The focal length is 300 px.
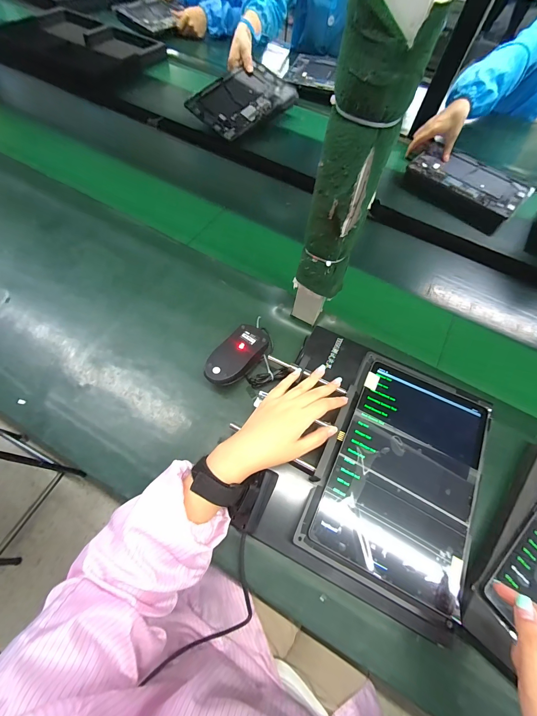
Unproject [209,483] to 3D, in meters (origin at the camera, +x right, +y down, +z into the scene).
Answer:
(-0.062, 0.131, 0.315)

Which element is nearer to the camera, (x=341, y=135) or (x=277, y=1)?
(x=341, y=135)

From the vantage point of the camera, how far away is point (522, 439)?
44.0 centimetres

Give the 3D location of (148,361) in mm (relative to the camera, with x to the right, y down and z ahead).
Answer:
(-185, 5, 465)

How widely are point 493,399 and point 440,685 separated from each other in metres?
0.359

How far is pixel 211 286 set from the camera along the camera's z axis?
0.538 metres

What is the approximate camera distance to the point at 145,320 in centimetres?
49.6

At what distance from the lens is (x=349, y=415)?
414mm

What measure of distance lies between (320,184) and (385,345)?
28.8 cm

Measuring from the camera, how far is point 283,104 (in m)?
0.812

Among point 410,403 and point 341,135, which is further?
point 410,403

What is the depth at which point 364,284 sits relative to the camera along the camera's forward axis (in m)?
0.562

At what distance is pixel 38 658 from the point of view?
0.234 meters

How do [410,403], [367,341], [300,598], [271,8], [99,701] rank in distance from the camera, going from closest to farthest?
[99,701], [300,598], [410,403], [367,341], [271,8]

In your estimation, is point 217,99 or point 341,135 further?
point 217,99

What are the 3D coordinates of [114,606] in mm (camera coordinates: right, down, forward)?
(-140, 227, 275)

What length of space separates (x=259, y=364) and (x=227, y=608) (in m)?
0.361

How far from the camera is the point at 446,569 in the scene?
33.5 cm

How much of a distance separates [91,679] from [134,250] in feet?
1.835

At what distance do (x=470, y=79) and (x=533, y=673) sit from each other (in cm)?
103.6

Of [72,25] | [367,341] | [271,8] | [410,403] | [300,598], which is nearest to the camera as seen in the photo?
[300,598]

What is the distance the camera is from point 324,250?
357 mm
